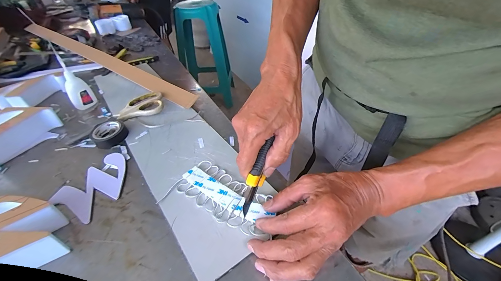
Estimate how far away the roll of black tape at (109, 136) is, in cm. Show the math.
Edge pixels: (93, 142), (125, 126)
Real span ≈ 6.5 cm
Span in the image = √((125 − 93)² + (142 − 126)²) = 36 px
Focal length ≈ 230 px
Depth = focal length × real span ÷ span in the image = 230 × 6.5 ÷ 36 = 41.5 cm
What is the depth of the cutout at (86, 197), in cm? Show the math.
Edge pixels: (53, 204), (116, 152)
Real span ≈ 12.0 cm
Span in the image = √((116 − 53)² + (204 − 152)²) = 82 px
Depth = focal length × real span ÷ span in the image = 230 × 12.0 ÷ 82 = 33.7 cm
